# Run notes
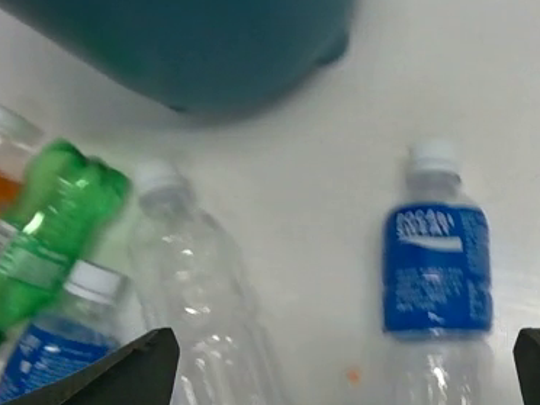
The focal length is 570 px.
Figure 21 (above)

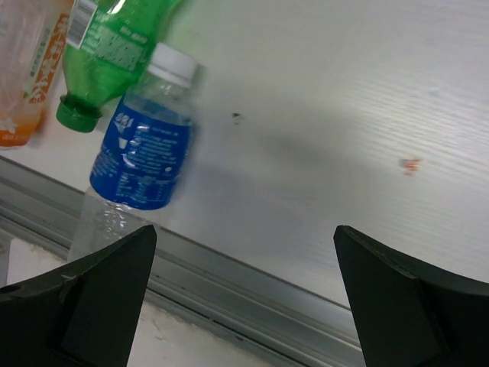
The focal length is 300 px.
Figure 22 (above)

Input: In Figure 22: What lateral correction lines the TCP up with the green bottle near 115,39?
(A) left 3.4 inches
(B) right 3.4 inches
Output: (A) left 3.4 inches
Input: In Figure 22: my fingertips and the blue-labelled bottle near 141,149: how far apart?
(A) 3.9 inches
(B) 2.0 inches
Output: (A) 3.9 inches
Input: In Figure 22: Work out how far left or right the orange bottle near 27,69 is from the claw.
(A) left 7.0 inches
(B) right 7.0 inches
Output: (A) left 7.0 inches
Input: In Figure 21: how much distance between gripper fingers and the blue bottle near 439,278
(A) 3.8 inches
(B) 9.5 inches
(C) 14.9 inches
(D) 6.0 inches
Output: (D) 6.0 inches
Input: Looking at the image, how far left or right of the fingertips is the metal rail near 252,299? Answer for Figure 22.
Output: right 0.2 inches
